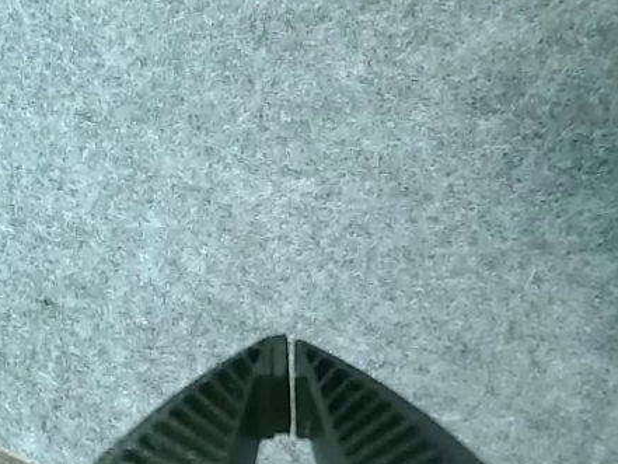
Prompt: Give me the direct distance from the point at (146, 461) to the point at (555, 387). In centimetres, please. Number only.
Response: 15.7

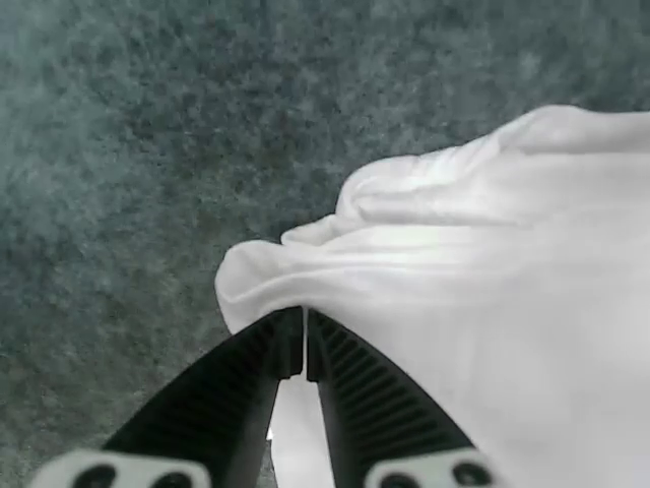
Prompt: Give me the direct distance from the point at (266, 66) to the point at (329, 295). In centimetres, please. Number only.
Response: 6.6

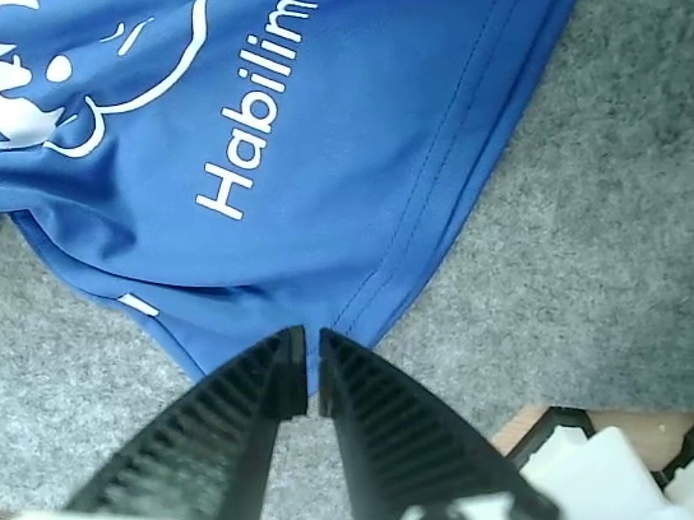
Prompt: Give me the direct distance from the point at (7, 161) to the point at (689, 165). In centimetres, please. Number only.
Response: 24.3

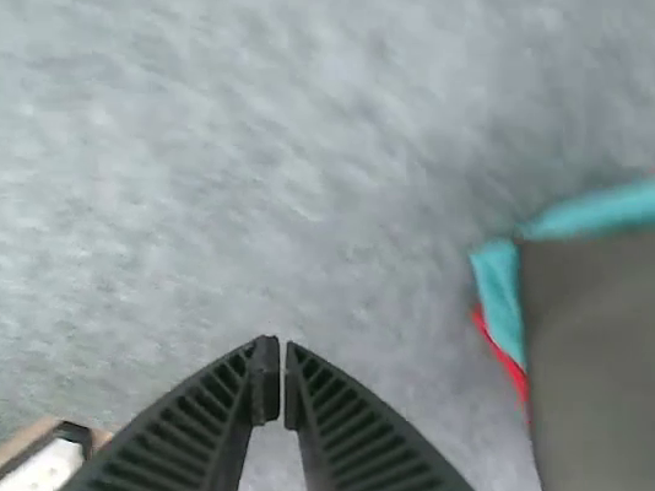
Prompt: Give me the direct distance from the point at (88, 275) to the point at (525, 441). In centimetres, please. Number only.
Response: 22.3

